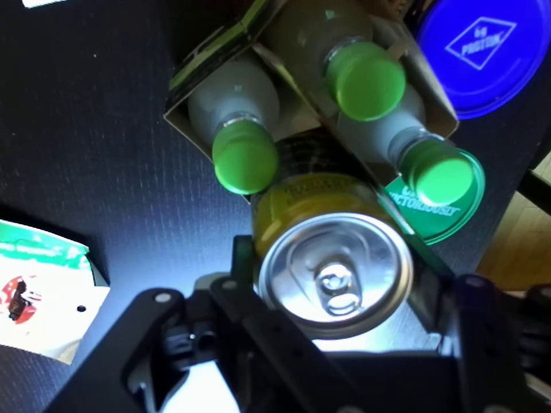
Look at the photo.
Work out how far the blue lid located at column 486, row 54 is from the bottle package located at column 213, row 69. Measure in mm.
Approximately 161 mm.
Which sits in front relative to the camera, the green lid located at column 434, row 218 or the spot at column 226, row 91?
The nearer one is the spot at column 226, row 91.
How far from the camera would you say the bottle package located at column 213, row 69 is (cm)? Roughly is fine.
The camera is 21 cm from the bottle package located at column 213, row 69.
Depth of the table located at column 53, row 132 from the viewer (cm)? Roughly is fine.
Depth: 30 cm.
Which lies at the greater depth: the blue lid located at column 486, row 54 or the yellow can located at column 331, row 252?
The blue lid is the farther one.
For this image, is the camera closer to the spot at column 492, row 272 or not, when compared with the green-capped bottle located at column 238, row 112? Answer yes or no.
No
